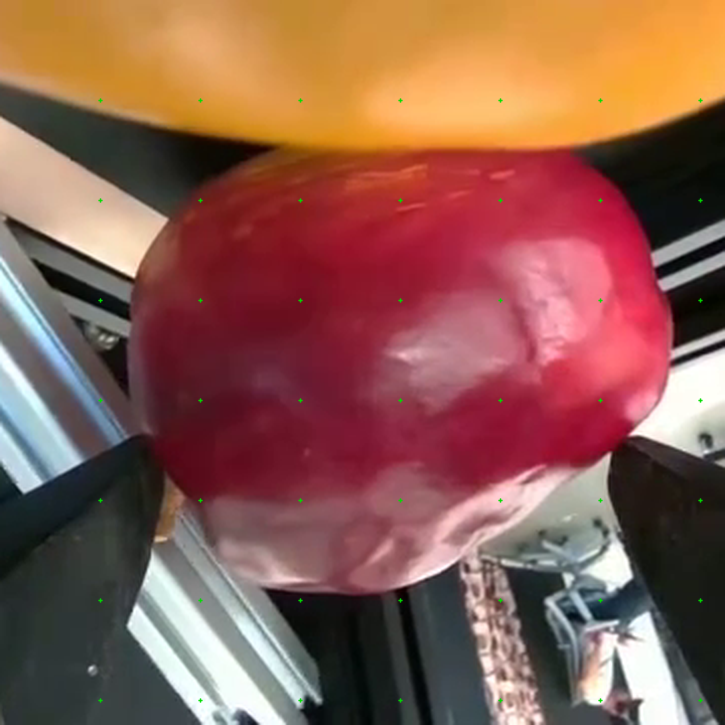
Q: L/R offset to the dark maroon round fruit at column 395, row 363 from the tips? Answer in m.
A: 0.004 metres to the left
